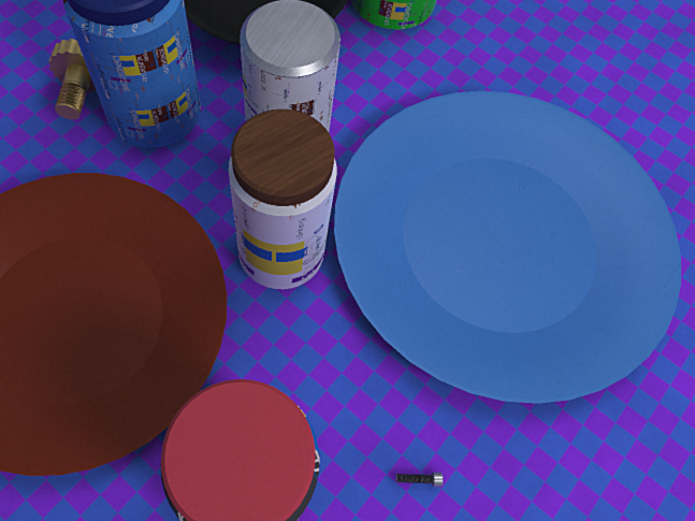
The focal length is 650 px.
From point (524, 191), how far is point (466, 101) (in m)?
0.088

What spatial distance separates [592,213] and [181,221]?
0.319m

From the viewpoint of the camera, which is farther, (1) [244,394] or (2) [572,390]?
(2) [572,390]

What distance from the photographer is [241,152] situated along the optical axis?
36.3cm

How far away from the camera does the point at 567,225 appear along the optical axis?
0.522m

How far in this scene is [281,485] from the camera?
0.953 feet

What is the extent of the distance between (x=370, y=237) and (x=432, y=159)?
0.092 meters

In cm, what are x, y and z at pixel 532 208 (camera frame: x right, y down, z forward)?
(14.5, -4.1, 52.5)

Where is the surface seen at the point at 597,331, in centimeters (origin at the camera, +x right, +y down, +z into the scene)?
(17.8, 5.1, 47.9)

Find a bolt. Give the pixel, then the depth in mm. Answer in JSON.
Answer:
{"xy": [420, 478], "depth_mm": 427}

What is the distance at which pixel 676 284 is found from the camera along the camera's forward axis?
1.606 ft

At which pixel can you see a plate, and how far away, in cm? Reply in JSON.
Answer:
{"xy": [62, 323], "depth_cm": 44.7}

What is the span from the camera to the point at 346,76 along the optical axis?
1.860ft

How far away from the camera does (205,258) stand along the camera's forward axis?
0.465 metres

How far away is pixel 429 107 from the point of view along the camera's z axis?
0.536 m

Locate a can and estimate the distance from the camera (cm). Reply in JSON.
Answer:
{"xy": [289, 59], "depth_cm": 41.4}

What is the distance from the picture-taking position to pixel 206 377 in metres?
0.428

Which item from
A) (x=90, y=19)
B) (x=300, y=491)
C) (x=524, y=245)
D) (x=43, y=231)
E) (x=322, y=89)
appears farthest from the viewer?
(x=524, y=245)

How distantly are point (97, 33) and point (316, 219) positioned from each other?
182 mm

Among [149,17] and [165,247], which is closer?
[149,17]
